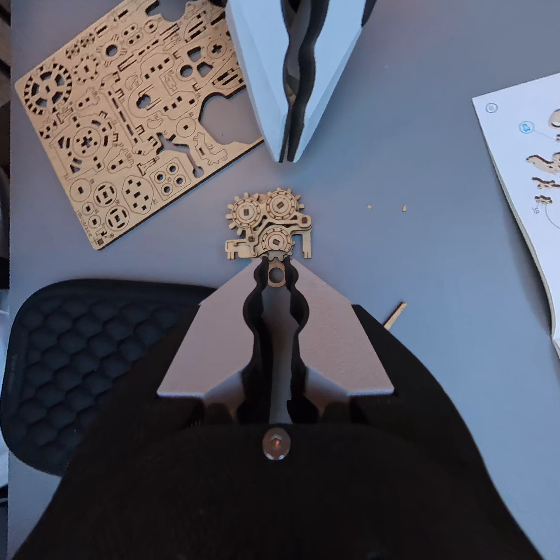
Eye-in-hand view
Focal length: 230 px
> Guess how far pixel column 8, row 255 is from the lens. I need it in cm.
Approx. 20.0 centimeters.
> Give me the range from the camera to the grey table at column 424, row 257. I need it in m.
Approx. 0.146 meters.
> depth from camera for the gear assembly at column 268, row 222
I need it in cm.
Approx. 14.9 centimeters.
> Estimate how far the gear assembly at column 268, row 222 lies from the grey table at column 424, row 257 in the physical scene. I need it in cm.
Approx. 10.0 centimeters.
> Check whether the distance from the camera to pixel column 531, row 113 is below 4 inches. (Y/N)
N.
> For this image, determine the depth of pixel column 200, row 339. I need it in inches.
Approx. 3.2 inches.
